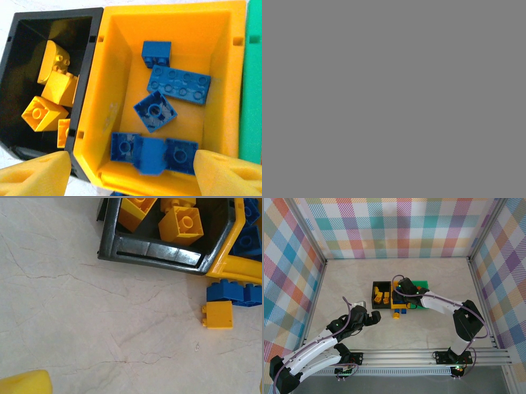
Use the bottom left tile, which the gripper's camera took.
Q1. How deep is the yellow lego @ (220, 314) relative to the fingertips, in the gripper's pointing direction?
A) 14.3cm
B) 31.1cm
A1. A) 14.3cm

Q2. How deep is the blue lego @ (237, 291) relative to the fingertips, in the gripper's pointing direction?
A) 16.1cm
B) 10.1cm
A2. A) 16.1cm

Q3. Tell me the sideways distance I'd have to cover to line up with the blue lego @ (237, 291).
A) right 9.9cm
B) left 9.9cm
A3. A) right 9.9cm

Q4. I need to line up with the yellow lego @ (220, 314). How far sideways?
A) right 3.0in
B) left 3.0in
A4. A) right 3.0in

